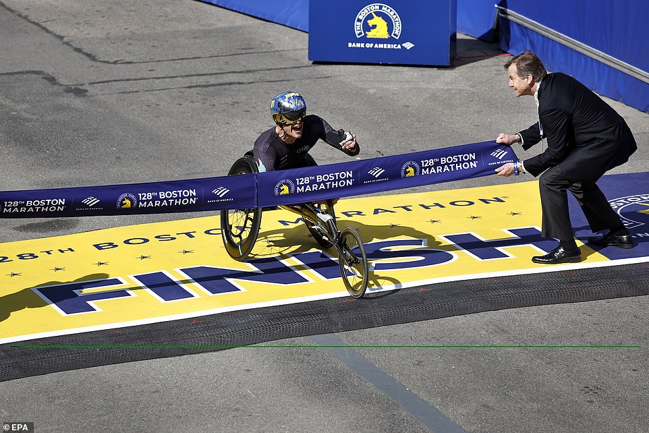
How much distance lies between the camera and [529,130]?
1589cm

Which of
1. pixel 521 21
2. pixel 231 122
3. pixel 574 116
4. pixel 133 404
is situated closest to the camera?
pixel 133 404

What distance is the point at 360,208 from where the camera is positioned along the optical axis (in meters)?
19.2

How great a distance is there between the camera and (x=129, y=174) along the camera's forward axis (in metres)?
21.5

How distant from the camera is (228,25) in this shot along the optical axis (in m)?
38.0

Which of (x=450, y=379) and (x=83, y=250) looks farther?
(x=83, y=250)

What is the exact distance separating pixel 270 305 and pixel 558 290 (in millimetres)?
2487

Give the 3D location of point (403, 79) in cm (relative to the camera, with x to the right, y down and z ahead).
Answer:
(138, -238, 3009)

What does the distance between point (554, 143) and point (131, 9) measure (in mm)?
26392

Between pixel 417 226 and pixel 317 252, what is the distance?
1.57 metres

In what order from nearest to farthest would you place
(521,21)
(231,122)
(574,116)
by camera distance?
(574,116)
(231,122)
(521,21)

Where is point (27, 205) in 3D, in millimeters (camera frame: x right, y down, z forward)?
(-2237, -84, 13047)

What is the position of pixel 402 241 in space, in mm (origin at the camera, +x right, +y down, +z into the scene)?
(767, 249, 17062)

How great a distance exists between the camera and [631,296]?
1470 centimetres

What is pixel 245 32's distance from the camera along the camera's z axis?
3684 centimetres

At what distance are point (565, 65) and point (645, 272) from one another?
1460 cm

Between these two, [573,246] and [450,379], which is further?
[573,246]

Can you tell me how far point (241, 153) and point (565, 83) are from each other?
8.86 meters

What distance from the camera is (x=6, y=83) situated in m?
29.7

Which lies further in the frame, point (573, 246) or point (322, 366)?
point (573, 246)

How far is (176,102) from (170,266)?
39.4ft

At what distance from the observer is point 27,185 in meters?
20.6

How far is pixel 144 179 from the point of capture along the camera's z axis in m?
21.2
